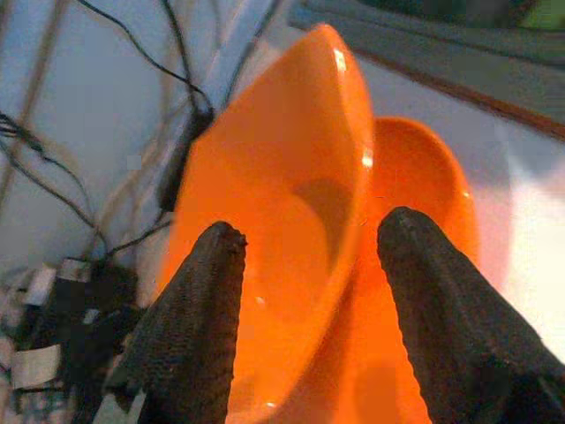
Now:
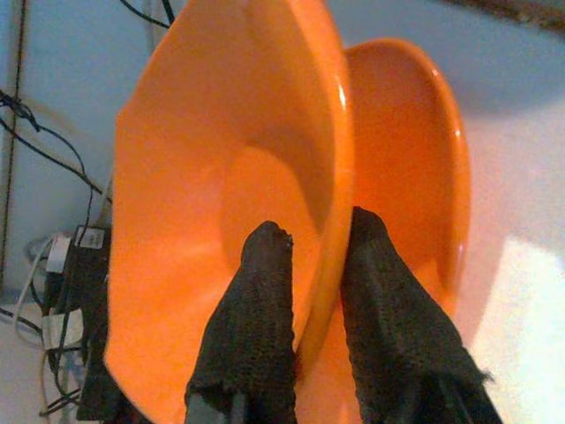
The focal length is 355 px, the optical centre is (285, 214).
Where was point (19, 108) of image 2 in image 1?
[30, 140]
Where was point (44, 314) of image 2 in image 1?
[15, 350]
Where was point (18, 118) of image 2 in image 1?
[24, 150]
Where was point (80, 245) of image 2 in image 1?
[65, 277]
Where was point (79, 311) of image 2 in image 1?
[54, 347]
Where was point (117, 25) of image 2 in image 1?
[135, 73]
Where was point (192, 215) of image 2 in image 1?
hidden
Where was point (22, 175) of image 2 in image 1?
[15, 204]
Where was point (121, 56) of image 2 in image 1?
[133, 100]
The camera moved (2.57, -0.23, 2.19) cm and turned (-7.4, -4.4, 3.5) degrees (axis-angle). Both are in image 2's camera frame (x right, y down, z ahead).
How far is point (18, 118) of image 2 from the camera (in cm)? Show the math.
In image 1: (24, 150)
Lens distortion: too large to triangulate
Depth ≈ 41.2 cm
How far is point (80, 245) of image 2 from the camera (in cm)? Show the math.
In image 1: (65, 277)
Lens distortion: small
Corrected for the turn = (65, 277) rotated by (7.4, 4.4, -3.5) degrees = (107, 241)
Parallax in x = 107 − 80 = 27 px
Pixels from centre = 107 − 285 = -178 px
Depth = (focal length × move right − pixels from centre × move ahead) / parallax = (355 × 2.57 − (-178) × 2.19) / 27 = (912.35 − (-389.82)) / 27 = 1302.17 / 27 = 48.2 cm
